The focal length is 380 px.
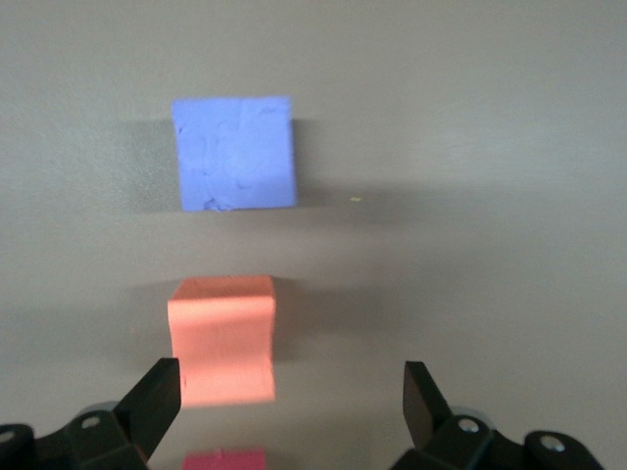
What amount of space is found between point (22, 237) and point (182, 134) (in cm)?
14.1

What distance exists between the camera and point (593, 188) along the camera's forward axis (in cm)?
31.0

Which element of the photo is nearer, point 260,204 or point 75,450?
point 75,450

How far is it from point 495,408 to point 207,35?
14.49 inches

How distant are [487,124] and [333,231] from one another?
0.469 ft

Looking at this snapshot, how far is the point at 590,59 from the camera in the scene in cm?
29.2

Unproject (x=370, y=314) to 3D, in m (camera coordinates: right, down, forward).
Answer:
(0.042, 0.059, 0.294)

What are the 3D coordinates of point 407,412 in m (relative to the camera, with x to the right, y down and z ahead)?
(0.035, 0.067, 0.146)

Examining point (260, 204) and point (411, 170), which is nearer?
point (260, 204)

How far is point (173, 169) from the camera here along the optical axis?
256 millimetres

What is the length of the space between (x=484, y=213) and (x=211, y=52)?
0.759ft

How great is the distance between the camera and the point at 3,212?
242mm

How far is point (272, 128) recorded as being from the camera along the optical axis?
208mm

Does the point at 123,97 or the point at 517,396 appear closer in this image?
the point at 123,97

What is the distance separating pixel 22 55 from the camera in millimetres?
231

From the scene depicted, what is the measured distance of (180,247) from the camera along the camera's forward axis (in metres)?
0.26

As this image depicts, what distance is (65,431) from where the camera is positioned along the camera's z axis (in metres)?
0.10

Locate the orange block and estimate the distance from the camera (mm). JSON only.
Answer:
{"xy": [222, 340], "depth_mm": 215}
